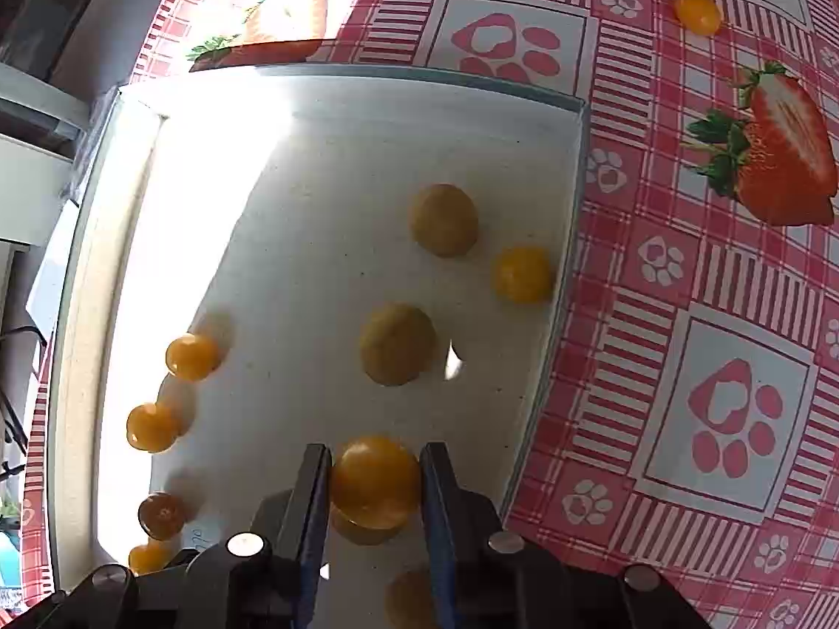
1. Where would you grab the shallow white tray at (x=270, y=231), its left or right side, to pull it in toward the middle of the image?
Right.
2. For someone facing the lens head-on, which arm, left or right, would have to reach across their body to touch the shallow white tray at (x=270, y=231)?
Left.
